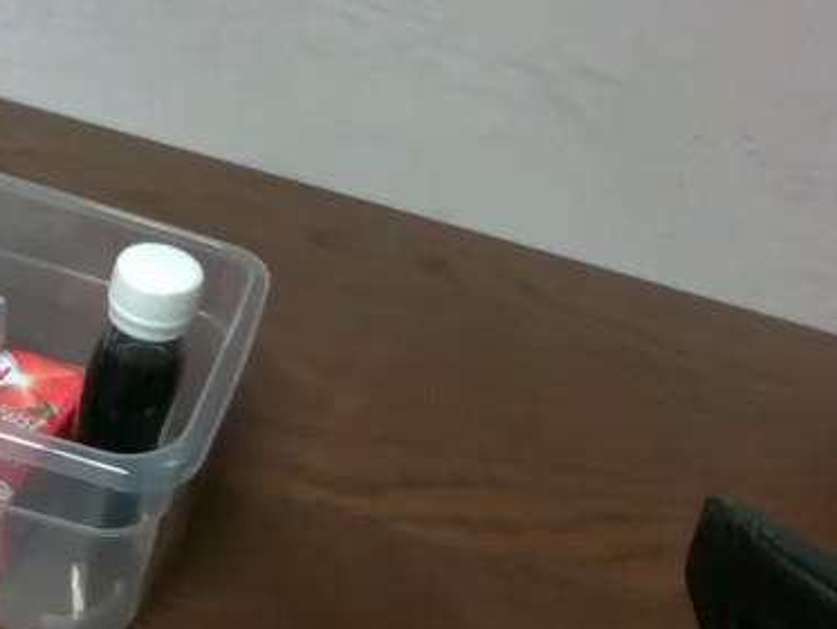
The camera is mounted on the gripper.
estimated width of the white cap = 2.8cm
depth of the red carton = 27.9cm
the white cap depth value = 23.5cm
